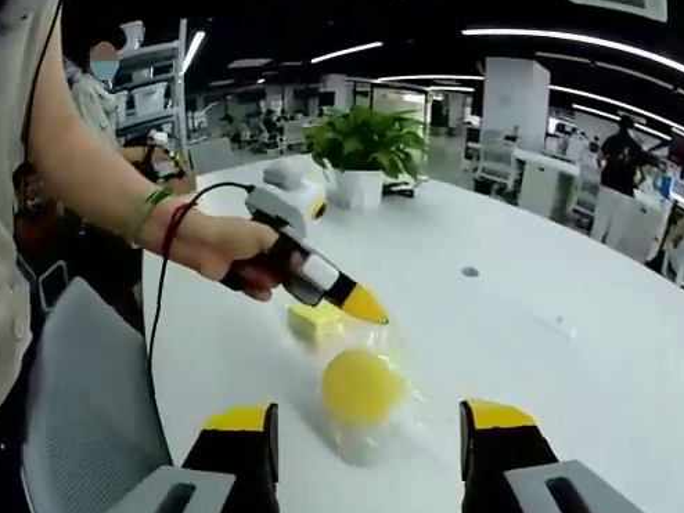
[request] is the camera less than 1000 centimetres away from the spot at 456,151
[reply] yep
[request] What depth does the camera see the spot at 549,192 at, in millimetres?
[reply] 2455 millimetres
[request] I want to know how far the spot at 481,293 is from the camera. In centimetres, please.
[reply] 49.9 centimetres
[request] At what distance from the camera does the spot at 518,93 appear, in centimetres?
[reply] 401.6 centimetres
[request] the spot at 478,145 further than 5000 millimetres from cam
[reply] nope
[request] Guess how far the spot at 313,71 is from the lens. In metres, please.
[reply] 5.396 metres
